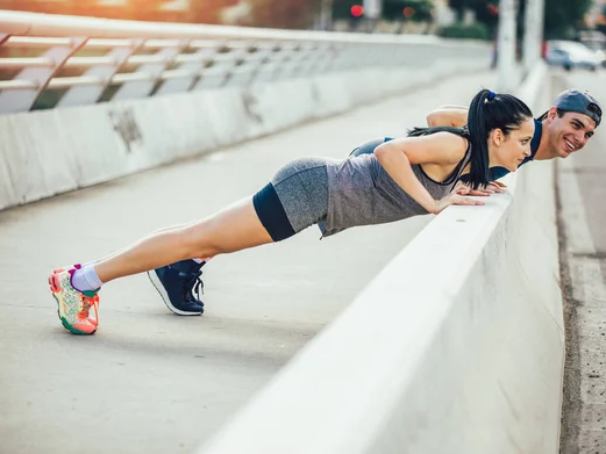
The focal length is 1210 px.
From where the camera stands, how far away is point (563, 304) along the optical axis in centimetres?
679

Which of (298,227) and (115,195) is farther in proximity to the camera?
(115,195)

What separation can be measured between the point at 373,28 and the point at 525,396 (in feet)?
157

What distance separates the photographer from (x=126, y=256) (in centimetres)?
531

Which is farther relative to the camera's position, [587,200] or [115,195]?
[587,200]

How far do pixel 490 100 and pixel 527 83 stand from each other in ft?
45.6

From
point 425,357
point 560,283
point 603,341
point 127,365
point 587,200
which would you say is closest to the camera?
point 425,357

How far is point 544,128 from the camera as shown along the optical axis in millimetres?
5830

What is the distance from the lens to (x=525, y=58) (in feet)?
145

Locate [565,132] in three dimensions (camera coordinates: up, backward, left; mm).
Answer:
(452, -5787, -1262)

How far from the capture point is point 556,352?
4.97 meters

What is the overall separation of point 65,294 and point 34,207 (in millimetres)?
4166

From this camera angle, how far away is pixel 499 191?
527cm

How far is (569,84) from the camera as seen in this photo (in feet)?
148

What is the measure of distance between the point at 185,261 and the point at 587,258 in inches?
154

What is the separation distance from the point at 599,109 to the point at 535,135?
0.35 meters

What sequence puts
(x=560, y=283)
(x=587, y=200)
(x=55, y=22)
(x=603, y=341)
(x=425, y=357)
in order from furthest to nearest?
(x=587, y=200) → (x=55, y=22) → (x=560, y=283) → (x=603, y=341) → (x=425, y=357)

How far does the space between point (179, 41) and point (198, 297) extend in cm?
811

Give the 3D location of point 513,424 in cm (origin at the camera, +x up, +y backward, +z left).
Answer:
(-59, -359, -63)

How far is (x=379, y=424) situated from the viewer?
2259 mm

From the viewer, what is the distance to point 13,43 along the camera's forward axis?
906cm

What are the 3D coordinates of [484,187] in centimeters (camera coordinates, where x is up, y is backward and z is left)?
(17, -523, -79)

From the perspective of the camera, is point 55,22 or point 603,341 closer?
point 603,341
